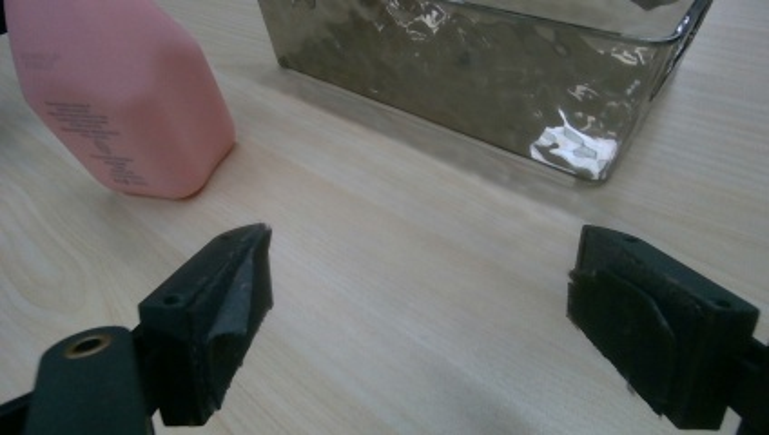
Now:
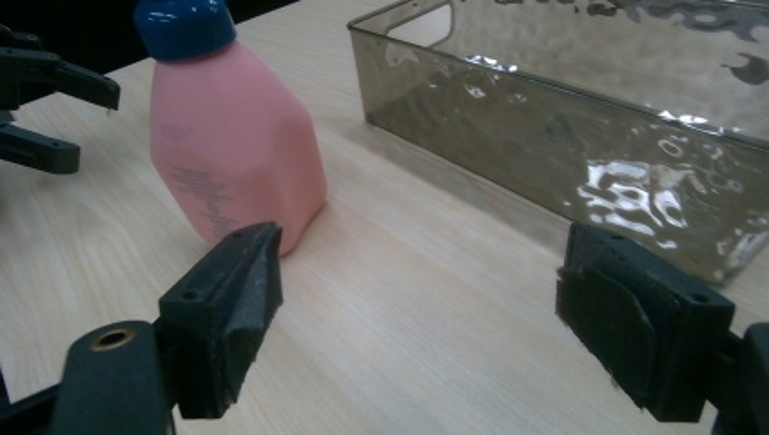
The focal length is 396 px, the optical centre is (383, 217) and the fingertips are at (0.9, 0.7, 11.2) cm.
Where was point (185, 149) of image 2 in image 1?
[55, 80]
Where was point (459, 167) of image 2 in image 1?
[369, 100]
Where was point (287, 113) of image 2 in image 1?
[168, 38]
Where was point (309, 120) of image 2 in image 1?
[199, 50]
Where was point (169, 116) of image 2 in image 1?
[30, 44]
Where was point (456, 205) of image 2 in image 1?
[365, 135]
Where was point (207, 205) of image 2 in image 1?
[96, 145]
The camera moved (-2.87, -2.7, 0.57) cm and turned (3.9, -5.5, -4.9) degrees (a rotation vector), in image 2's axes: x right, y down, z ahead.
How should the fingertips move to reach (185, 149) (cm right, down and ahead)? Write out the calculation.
Match in image 1: (55, 80)
Lens distortion: small
Corrected for the turn = (55, 80) rotated by (-3.9, 5.5, 4.9) degrees = (131, 94)
Parallax in y = 94 - 149 = -55 px
Pixels from centre = 94 - 217 = -123 px
Depth = (focal length * move down - pixels from centre * move ahead) / parallax = (396 * (-2.7) - (-123) * 0.57) / (-55) = (-1069.2 - (-70.11)) / (-55) = -999.09 / (-55) = 18.2 cm
Right of the camera = (x - centre x) * depth / focal length = (185 - 383) * 18.2 / 396 = -9.1 cm
Down from the camera = (y - centre y) * depth / focal length = (149 - 217) * 18.2 / 396 = -3.1 cm
Offset = (right, down, depth) - fingertips = (-9.1, -3.1, 18.2) - (0.9, 0.7, 11.2) = (-10.0, -3.8, 7.0) cm
Would closing now pinch that exact spot? no
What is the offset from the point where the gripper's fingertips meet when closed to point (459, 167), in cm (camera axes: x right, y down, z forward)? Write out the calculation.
Match in image 1: (369, 100)
Lens distortion: small
Corrected for the turn = (369, 100) rotated by (-3.9, 5.5, 4.9) degrees = (416, 129)
Parallax in x = 416 - 459 = -43 px
Pixels from centre = 416 - 383 = 33 px
Depth = (focal length * move right - pixels from centre * move ahead) / parallax = (396 * (-2.87) - 33 * 0.57) / (-43) = (-1136.52 - 18.81) / (-43) = -1155.33 / (-43) = 26.9 cm
Right of the camera = (x - centre x) * depth / focal length = (459 - 383) * 26.9 / 396 = 5.2 cm
Down from the camera = (y - centre y) * depth / focal length = (167 - 217) * 26.9 / 396 = -3.4 cm
Offset = (right, down, depth) - fingertips = (5.2, -3.4, 26.9) - (0.9, 0.7, 11.2) = (4.3, -4.1, 15.7) cm
Would closing now pinch that exact spot? no
